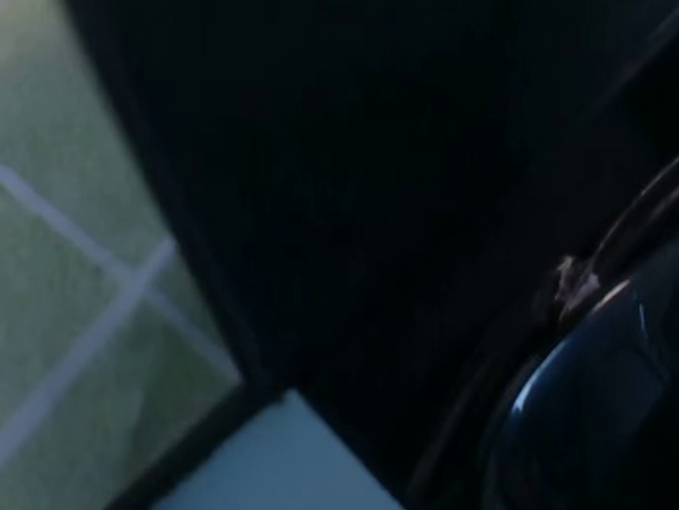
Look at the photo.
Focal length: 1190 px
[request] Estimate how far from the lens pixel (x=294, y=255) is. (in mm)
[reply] 116
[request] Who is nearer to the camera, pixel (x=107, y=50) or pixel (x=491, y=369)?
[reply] pixel (x=107, y=50)
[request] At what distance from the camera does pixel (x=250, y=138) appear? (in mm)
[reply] 111
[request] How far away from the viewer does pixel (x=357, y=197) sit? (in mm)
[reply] 124
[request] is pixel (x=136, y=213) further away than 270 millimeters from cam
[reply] no
